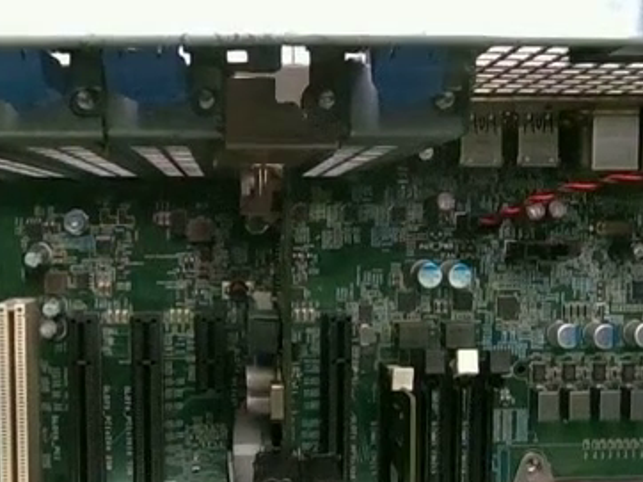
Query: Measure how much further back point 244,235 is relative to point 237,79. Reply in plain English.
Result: Compared with point 237,79, point 244,235 is farther from the lens by 11 cm.
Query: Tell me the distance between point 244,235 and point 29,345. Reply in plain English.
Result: Between point 244,235 and point 29,345, the distance is 8 cm.
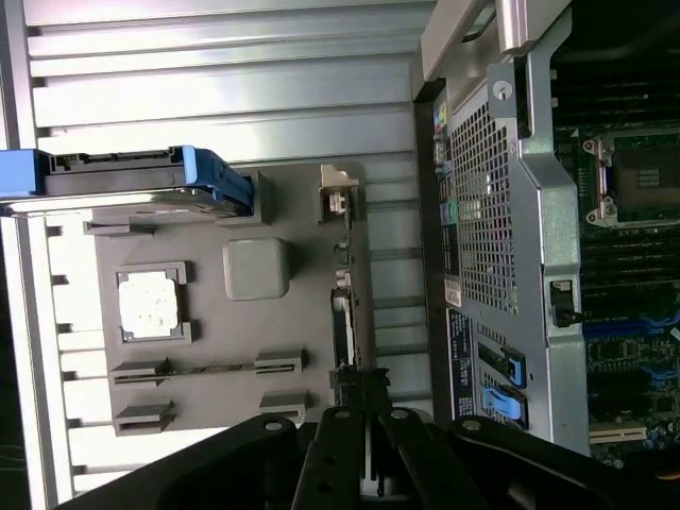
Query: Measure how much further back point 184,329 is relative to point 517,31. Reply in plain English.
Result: Compared with point 517,31, point 184,329 is farther from the lens by 14 cm.
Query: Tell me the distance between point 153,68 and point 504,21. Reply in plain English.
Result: Between point 153,68 and point 504,21, the distance is 27 cm.
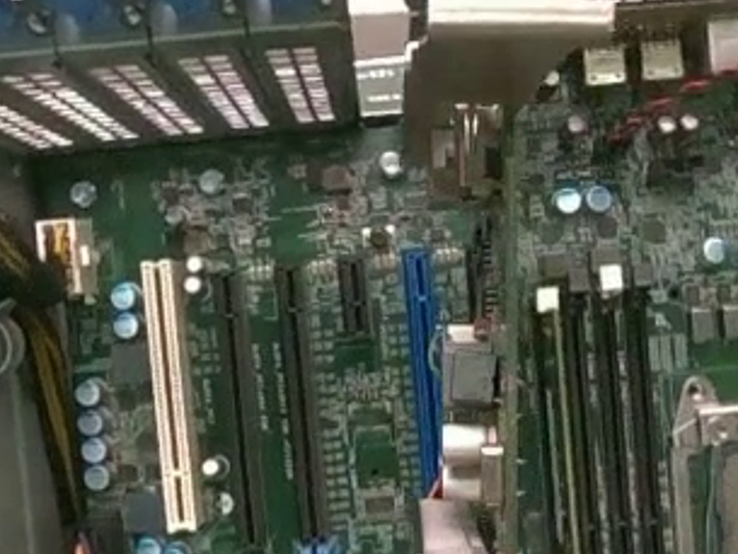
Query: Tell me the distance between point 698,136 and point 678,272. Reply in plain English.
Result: Between point 698,136 and point 678,272, the distance is 4 cm.
